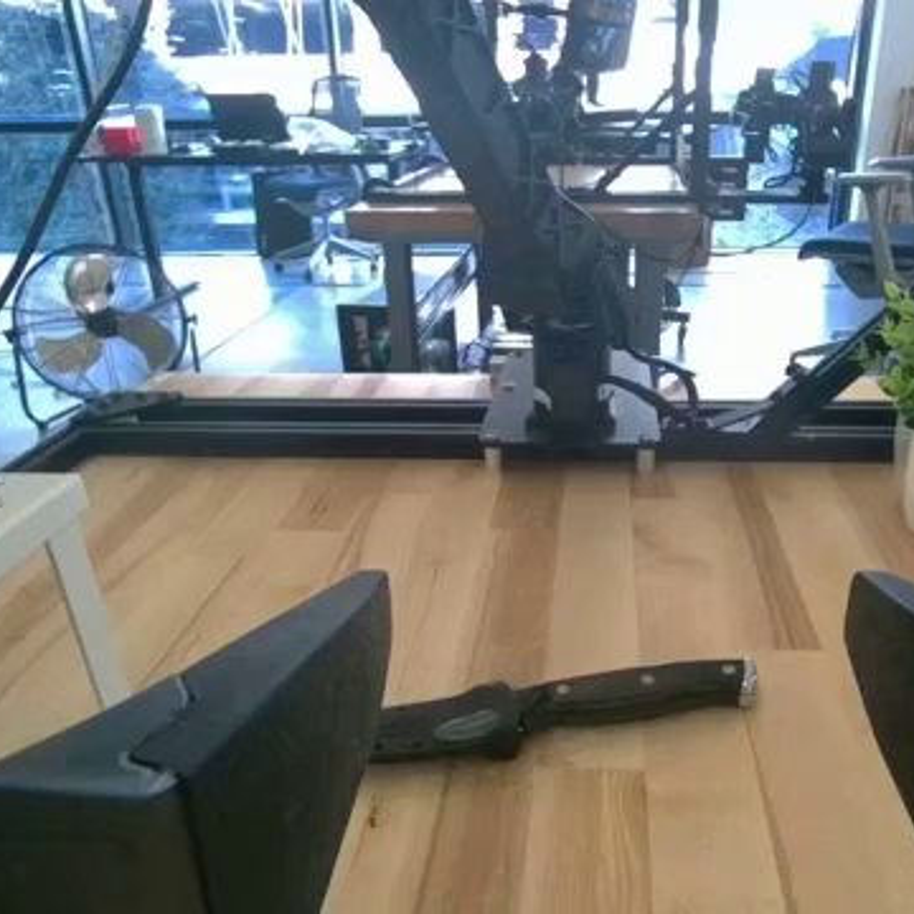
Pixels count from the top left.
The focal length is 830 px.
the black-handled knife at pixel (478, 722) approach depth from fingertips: 7in.
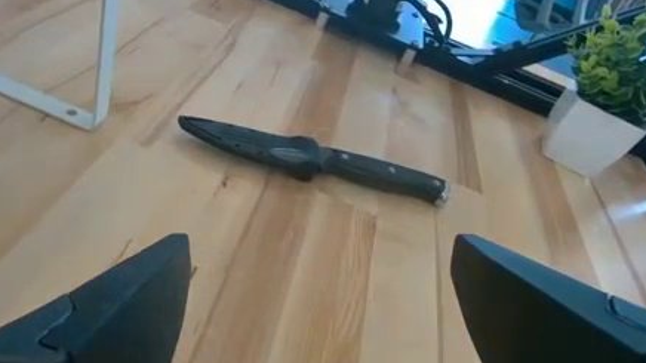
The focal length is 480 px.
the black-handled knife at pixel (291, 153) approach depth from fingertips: 8in.
